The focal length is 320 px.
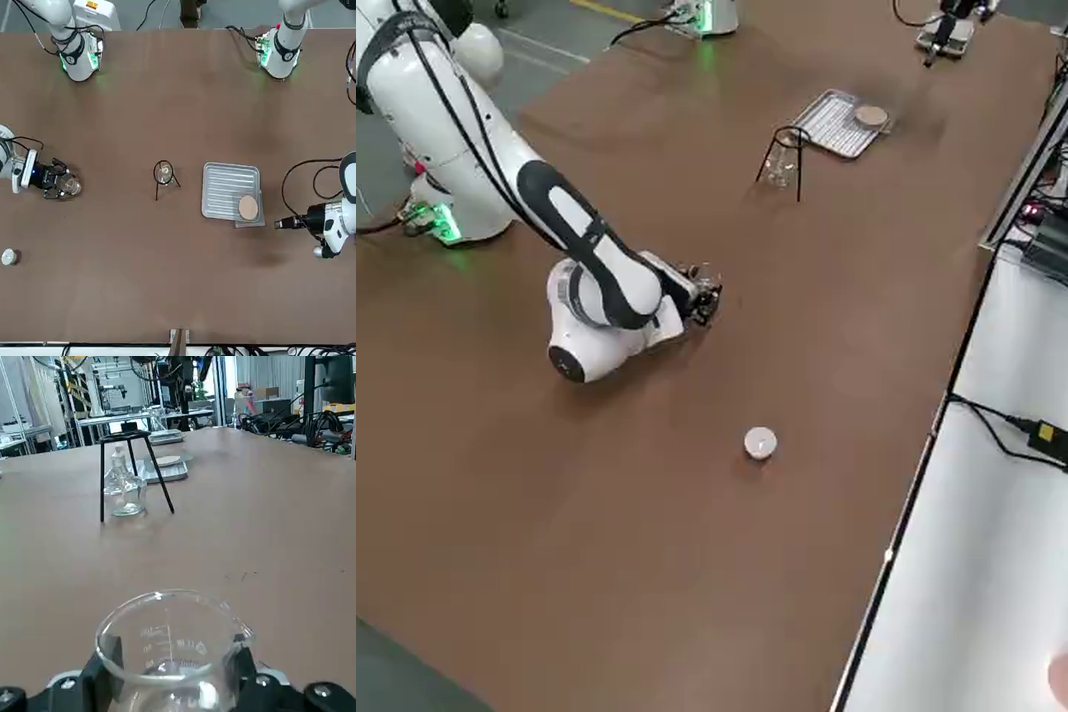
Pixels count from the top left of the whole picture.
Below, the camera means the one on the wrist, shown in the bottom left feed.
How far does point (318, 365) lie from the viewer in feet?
4.238

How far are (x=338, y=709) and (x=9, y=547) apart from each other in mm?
476

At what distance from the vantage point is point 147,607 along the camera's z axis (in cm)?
19.1

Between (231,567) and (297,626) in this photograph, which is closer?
(297,626)

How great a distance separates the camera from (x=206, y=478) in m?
0.698

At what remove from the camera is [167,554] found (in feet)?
1.245

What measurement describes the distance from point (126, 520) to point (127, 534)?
5.6 cm

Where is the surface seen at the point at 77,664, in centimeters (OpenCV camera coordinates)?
(-7.2, 9.4, 23.2)

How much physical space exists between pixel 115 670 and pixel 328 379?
1464 mm

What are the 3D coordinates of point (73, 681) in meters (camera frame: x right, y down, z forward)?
(-0.035, 0.049, 0.107)

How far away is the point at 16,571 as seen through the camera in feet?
1.281

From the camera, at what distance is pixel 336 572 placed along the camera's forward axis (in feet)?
0.970

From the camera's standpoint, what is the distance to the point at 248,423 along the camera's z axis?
142.7cm

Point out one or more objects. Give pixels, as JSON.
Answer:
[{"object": "clear beaker", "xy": [172, 645]}]

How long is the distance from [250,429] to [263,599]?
125.9cm

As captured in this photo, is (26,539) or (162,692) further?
(26,539)

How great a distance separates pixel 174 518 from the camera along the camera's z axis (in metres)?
0.493

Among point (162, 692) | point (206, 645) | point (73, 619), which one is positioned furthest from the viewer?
point (73, 619)
